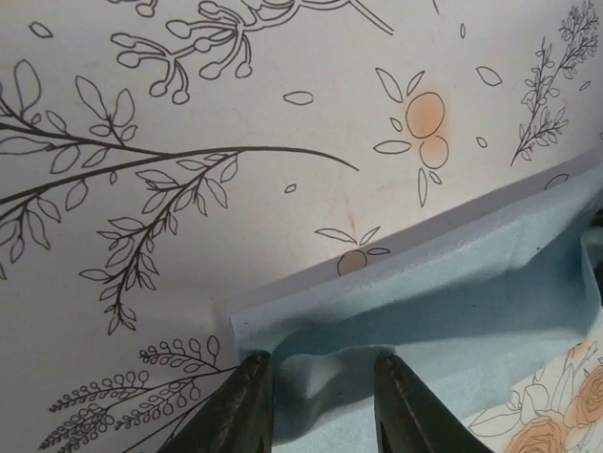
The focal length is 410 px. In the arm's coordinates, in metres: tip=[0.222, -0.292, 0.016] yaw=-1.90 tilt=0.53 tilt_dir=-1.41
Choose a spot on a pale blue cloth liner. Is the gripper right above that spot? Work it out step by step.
Pale blue cloth liner: at (478, 303)
Going straight down, the gripper lands at: (318, 371)
Offset right in the image ≈ 0.055 m
Offset up in the image ≈ 0.006 m
Image right, in the arm's axes = (cos(yaw), sin(yaw)) = (cos(-1.90), sin(-1.90)) = (-0.323, -0.946)
Image up, in the arm's axes = (-sin(yaw), cos(yaw)) = (0.946, -0.323)
Move = offset right × image right + offset up × image up = 0.055 × (-0.323, -0.946) + 0.006 × (0.946, -0.323) = (-0.012, -0.054) m
Target = tip + move = (0.222, -0.292) + (-0.012, -0.054) = (0.210, -0.346) m
Length of the move = √((-0.012)² + (-0.054)²) = 0.055 m
Lined up (within 0.02 m)? 0.055 ≥ 0.02, so no
